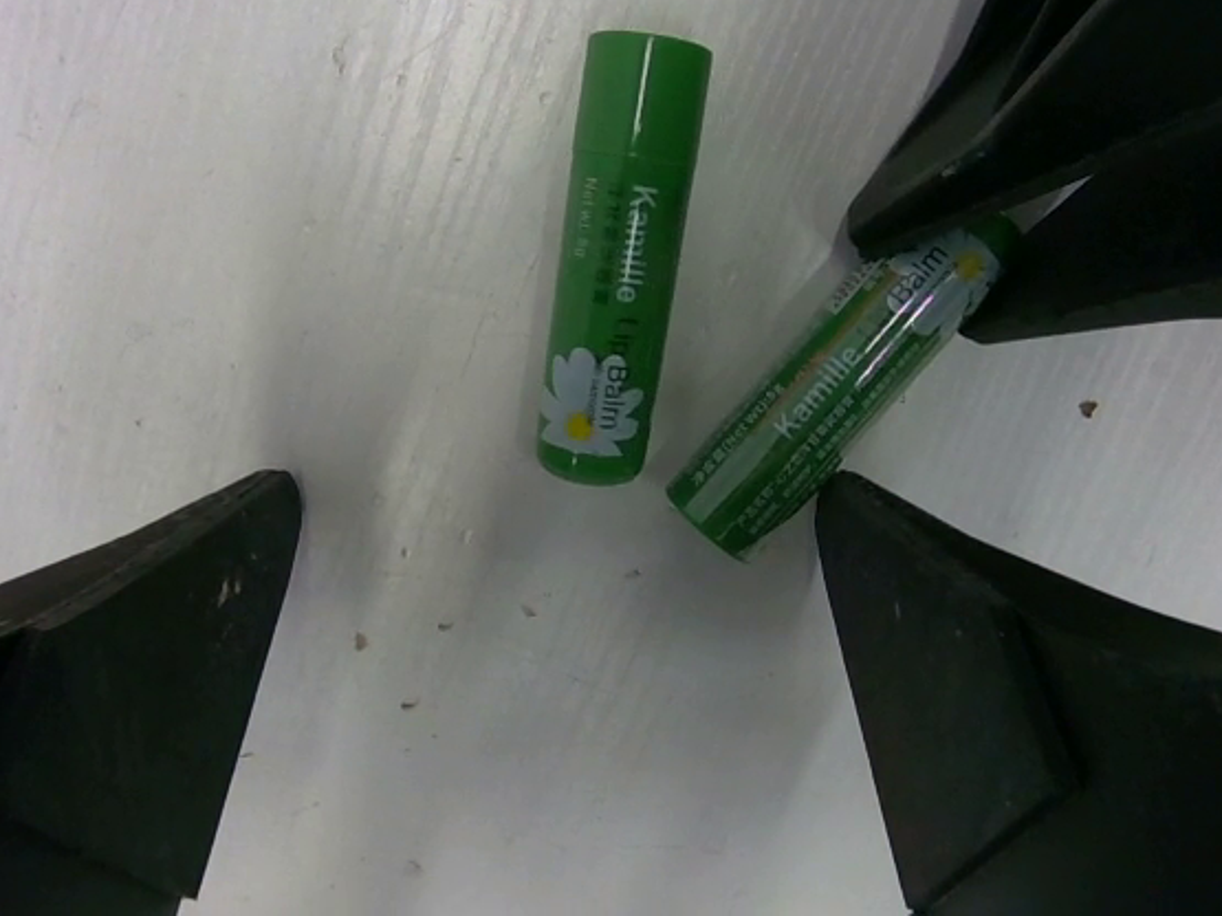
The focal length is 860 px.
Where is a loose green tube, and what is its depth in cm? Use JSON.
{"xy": [622, 265], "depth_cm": 12.7}
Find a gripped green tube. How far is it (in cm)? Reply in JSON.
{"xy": [848, 388], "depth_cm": 13.2}
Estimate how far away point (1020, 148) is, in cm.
9.7
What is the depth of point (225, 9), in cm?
13.2
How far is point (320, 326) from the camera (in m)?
0.144
